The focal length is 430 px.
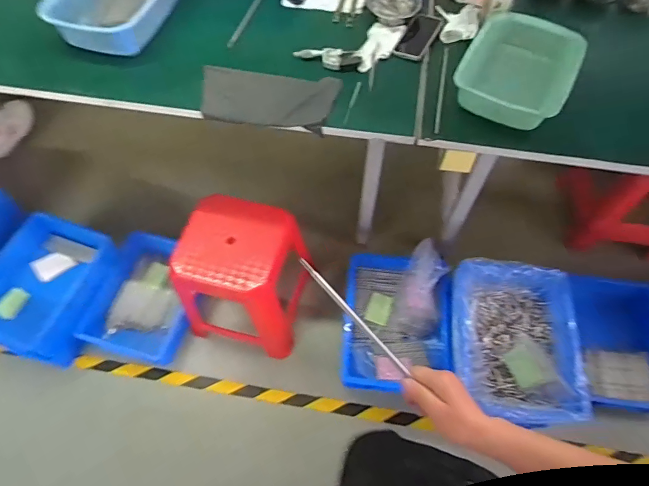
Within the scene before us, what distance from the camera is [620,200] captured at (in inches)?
53.70

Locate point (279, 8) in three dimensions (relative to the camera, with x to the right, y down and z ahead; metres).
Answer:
(-0.111, -0.585, 1.077)

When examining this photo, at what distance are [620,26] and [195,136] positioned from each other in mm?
1664

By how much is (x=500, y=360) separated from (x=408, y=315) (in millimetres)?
269

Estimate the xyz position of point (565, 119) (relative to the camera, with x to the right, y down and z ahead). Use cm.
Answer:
(75.6, -38.9, 135.9)

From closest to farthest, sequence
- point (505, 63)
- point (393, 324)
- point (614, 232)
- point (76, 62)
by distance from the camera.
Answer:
point (505, 63) < point (76, 62) < point (393, 324) < point (614, 232)

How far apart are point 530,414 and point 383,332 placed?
1.384 feet

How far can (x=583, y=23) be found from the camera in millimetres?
1081

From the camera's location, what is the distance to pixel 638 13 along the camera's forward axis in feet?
3.423

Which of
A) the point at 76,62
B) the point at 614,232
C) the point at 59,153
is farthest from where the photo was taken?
the point at 59,153

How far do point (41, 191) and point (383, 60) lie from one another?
1.724 metres

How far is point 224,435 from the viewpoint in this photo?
3.658ft

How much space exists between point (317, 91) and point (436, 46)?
0.307m

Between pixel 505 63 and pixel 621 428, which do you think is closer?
pixel 505 63

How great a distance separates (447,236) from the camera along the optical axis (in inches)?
55.68

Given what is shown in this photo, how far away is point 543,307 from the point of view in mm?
1165

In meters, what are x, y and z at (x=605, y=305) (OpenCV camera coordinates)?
(0.857, 0.190, 1.319)

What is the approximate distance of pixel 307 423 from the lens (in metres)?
1.165

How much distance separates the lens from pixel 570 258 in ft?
5.578

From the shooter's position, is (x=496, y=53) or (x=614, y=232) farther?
(x=614, y=232)

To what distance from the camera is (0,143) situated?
165.6cm

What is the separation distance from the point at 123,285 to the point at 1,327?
348mm
